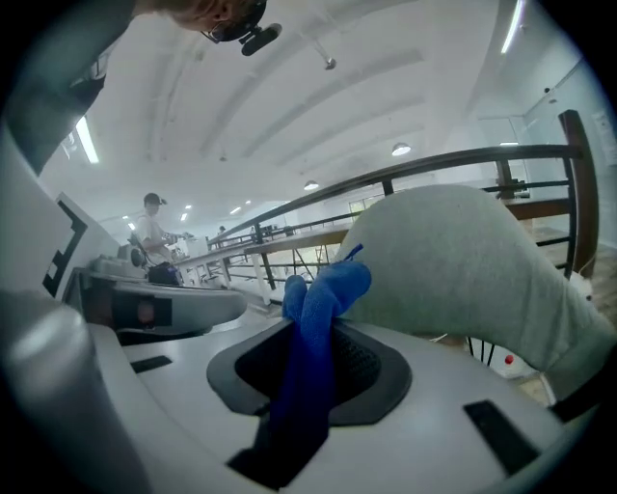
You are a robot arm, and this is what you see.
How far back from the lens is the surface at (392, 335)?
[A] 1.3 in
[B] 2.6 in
B

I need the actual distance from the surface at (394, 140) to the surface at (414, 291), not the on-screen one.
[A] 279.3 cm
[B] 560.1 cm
B

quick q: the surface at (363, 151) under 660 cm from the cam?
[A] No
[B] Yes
B

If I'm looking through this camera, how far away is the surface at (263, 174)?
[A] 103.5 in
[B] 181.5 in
B

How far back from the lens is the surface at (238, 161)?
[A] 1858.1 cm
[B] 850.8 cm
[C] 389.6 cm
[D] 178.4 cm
C

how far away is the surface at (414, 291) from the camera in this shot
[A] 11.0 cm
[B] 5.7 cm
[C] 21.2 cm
C

